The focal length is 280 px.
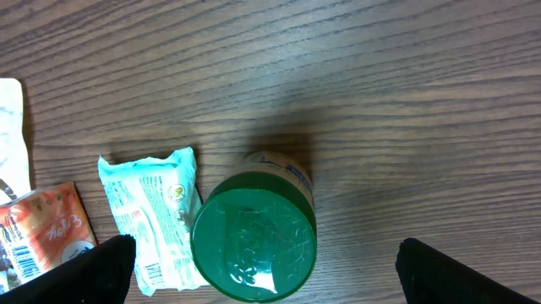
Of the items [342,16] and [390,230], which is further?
[390,230]

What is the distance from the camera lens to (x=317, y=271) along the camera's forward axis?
0.229 m

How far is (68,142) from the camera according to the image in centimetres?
23.0

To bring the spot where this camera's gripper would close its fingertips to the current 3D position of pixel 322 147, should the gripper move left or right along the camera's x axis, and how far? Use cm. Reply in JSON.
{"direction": "right", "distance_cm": 4.1}

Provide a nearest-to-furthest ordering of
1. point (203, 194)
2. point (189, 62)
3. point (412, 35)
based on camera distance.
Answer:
point (412, 35)
point (189, 62)
point (203, 194)

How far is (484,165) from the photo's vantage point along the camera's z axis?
0.196 m

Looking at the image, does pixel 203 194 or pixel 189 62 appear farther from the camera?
pixel 203 194

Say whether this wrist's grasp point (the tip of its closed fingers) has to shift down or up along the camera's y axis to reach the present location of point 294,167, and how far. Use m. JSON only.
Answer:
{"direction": "up", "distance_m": 0.023}

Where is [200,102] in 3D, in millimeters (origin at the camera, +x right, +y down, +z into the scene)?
(-51, -37, 209)

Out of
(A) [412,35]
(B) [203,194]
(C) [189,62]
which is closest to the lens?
(A) [412,35]

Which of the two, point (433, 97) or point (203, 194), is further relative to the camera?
point (203, 194)

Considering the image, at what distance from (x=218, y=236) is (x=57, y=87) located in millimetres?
194

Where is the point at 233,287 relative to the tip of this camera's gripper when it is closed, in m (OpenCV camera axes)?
(-0.017, 0.034, 0.043)

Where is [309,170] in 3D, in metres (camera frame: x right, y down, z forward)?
(0.032, 0.015, 0.211)

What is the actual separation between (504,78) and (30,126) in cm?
36.4

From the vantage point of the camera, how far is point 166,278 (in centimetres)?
22.9

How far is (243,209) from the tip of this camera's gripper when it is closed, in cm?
3.9

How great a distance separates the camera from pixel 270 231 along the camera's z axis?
132mm

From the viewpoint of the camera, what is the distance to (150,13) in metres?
0.200

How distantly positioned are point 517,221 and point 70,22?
14.51 inches

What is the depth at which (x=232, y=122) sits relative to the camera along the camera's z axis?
0.689 feet

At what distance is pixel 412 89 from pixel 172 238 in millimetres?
209

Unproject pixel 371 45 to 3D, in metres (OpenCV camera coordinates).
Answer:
(0.071, -0.073, 0.187)

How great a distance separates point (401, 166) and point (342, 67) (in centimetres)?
8.5

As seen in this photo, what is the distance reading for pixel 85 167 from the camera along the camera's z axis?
23.3 centimetres

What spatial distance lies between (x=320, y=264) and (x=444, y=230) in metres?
0.099

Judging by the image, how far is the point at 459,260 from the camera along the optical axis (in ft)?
0.697
